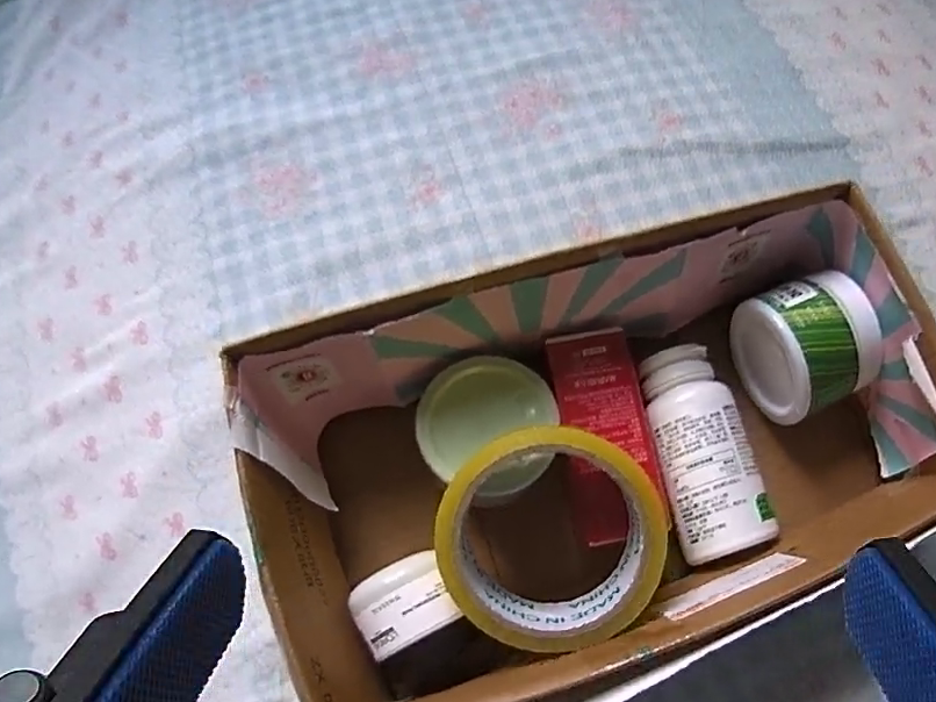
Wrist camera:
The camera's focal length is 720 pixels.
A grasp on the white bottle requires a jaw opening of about 44 mm.
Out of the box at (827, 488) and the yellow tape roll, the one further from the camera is the box.
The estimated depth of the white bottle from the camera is 325 mm.
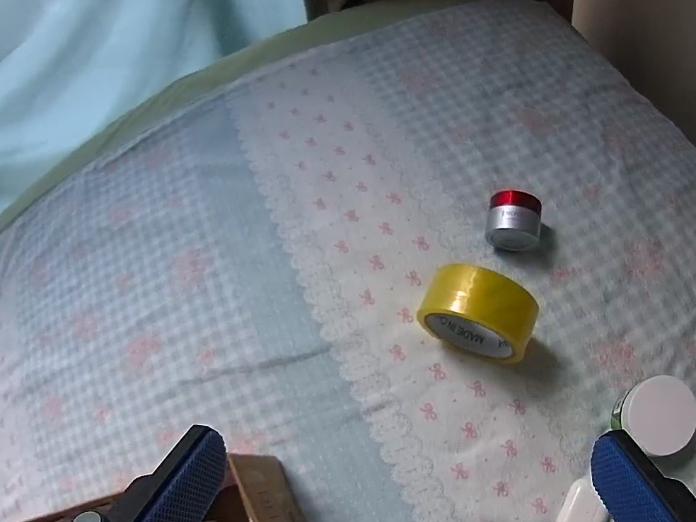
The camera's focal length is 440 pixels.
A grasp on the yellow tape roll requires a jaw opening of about 87 mm.
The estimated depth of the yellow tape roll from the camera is 314 mm.
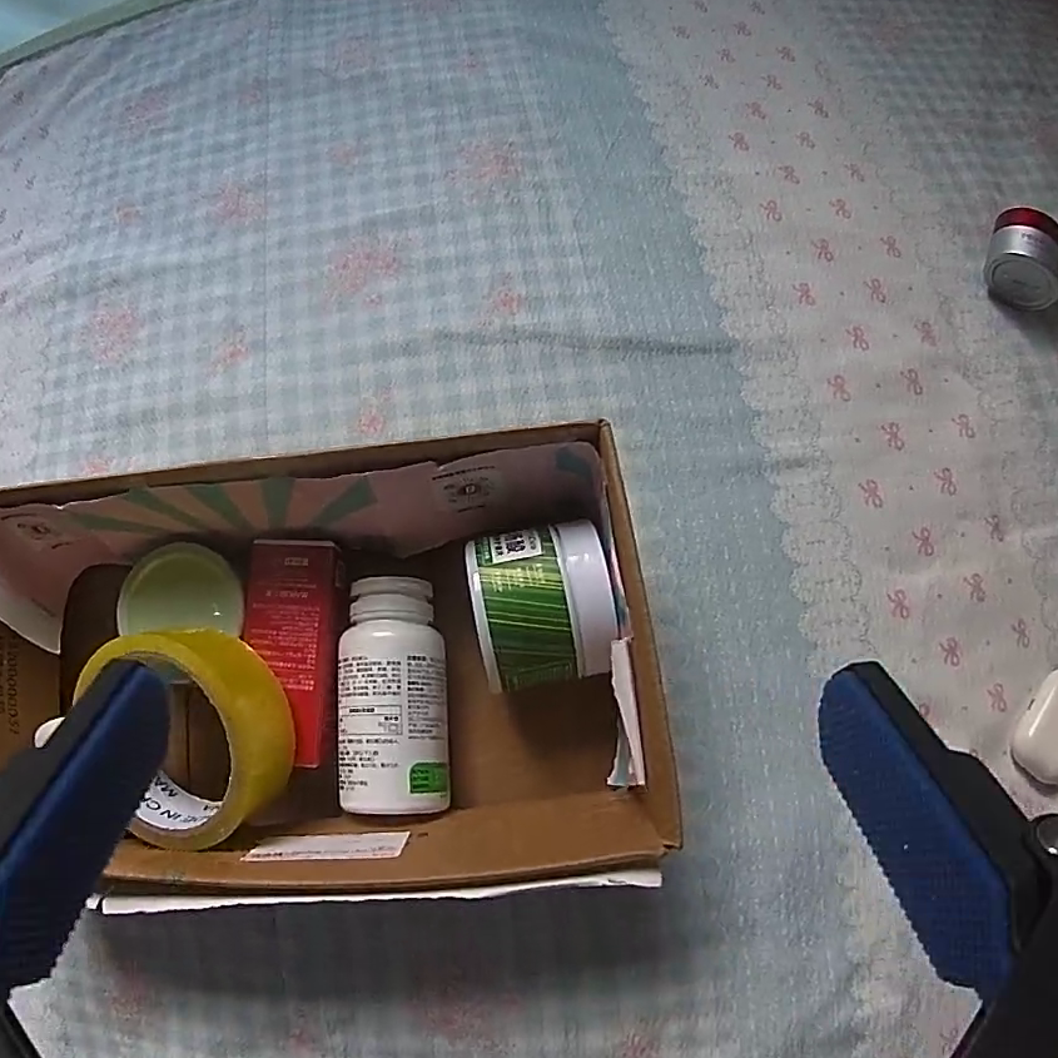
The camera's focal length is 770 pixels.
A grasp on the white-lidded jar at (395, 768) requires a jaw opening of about 48 mm.
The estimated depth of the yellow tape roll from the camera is 288 mm.
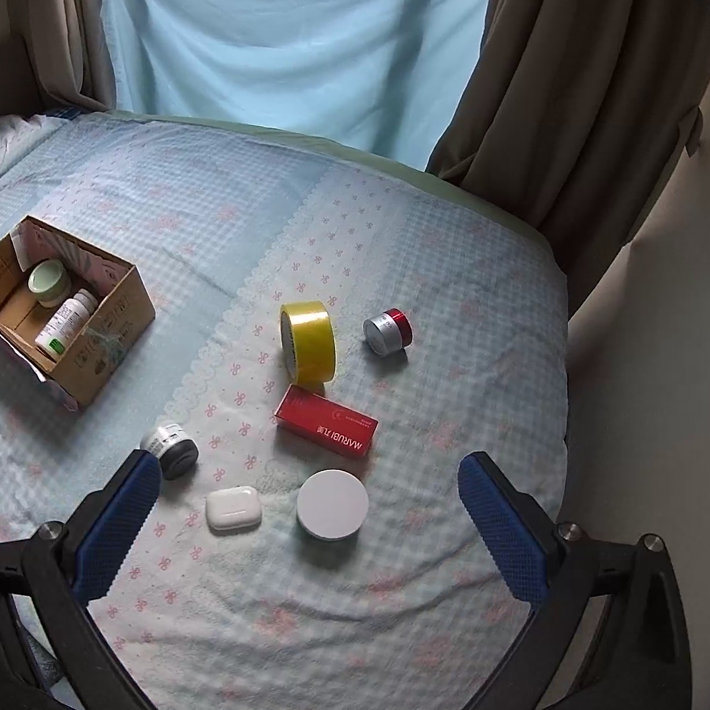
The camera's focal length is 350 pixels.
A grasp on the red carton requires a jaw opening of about 47 mm.
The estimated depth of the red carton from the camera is 362 mm.
